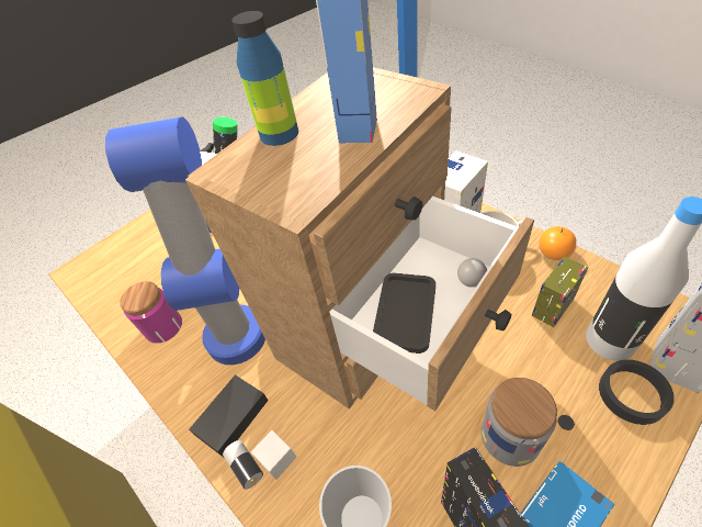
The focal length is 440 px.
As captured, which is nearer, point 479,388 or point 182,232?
point 182,232

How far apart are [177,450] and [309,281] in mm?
1366

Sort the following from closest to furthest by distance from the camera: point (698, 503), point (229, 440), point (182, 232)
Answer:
point (182, 232) < point (229, 440) < point (698, 503)

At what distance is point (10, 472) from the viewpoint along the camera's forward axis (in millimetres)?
857

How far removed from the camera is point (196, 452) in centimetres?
69.7

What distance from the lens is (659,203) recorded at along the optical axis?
2.021m

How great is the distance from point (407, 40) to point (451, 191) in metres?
2.210

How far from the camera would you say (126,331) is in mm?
868

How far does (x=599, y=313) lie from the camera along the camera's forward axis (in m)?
0.691

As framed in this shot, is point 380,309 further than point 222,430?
No

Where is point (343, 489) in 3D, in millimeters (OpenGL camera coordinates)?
(-10, -303, -598)

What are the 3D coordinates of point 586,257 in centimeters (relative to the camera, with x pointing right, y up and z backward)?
(45.2, 1.2, -85.4)

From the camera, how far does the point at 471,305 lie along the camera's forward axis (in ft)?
1.669

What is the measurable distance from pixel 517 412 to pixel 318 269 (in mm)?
317

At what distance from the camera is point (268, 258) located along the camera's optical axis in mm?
492

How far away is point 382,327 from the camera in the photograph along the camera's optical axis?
0.632m

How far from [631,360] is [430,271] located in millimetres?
339

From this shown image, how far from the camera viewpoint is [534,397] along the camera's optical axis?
22.59 inches

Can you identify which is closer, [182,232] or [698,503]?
[182,232]

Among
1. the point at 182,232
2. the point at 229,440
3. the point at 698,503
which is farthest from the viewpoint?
the point at 698,503

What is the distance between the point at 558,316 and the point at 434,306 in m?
0.247

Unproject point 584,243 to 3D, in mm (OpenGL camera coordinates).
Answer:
(1009, 88, -1924)

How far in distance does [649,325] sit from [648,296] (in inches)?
2.85
